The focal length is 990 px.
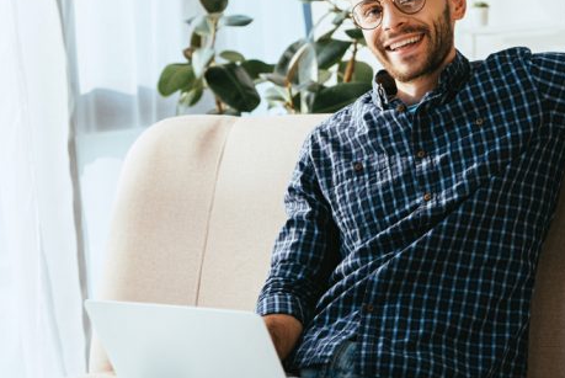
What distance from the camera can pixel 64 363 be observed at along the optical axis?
8.74ft

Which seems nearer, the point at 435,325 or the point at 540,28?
the point at 435,325

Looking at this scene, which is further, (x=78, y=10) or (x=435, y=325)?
(x=78, y=10)

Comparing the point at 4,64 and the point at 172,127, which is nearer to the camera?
the point at 172,127

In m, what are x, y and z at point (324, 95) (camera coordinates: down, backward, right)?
(-0.25, -2.68, 0.11)

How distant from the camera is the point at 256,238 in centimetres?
188

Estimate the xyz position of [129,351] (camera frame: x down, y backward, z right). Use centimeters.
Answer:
(21, -130, -20)

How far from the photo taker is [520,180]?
1493mm

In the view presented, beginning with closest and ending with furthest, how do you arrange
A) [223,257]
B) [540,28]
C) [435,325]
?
[435,325], [223,257], [540,28]

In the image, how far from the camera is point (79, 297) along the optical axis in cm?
277

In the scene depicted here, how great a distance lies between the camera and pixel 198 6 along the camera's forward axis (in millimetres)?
3440

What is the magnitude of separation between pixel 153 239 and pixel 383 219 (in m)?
0.57

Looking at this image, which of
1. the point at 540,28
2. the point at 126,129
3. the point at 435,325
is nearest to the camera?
the point at 435,325

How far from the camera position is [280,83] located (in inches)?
109

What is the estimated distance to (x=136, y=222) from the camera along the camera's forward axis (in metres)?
1.99

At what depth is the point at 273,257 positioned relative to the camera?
170 centimetres

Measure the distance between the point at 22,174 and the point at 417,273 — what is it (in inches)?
54.1

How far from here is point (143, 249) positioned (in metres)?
1.97

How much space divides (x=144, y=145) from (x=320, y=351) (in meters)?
0.73

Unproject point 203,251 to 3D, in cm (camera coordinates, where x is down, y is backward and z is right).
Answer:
(12, -193, -15)

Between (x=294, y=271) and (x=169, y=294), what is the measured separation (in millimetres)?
354

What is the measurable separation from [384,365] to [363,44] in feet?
5.28

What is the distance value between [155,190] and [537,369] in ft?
2.80
